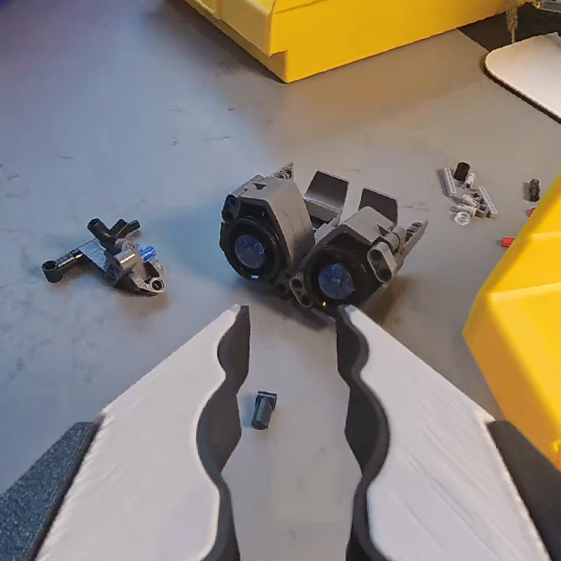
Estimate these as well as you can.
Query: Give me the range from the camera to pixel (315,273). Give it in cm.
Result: The distance between the lens and pixel (315,273) is 23.6 centimetres.
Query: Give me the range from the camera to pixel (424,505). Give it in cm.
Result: The distance between the lens and pixel (424,505) is 7.3 centimetres.
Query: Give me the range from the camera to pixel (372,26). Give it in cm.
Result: The distance between the lens and pixel (372,26) is 40.7 centimetres.
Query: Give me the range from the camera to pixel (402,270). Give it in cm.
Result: The distance between the lens and pixel (402,270) is 27.8 centimetres.
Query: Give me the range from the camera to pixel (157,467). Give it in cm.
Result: The distance between the lens and pixel (157,467) is 8.1 centimetres.
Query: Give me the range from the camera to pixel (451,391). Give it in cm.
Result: The distance between the lens and pixel (451,391) is 9.9 centimetres.
